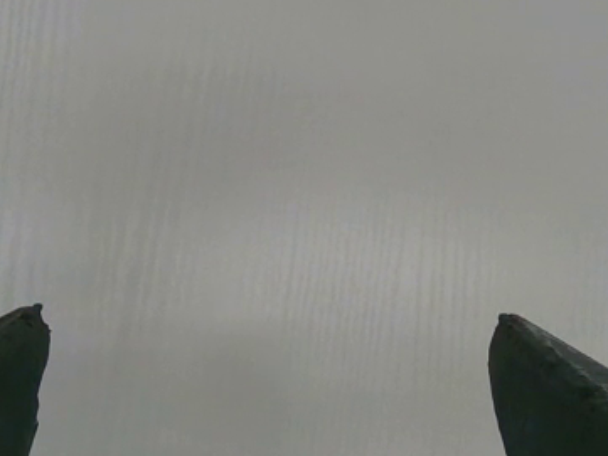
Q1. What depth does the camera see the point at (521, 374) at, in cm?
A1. approximately 12.9 cm

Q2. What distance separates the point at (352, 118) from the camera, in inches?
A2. approximately 11.3 in

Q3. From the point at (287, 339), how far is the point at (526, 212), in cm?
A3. approximately 11.3 cm

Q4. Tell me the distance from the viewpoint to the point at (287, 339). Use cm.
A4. approximately 27.3 cm

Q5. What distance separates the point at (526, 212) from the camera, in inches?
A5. approximately 11.8 in

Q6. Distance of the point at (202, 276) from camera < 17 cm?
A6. no

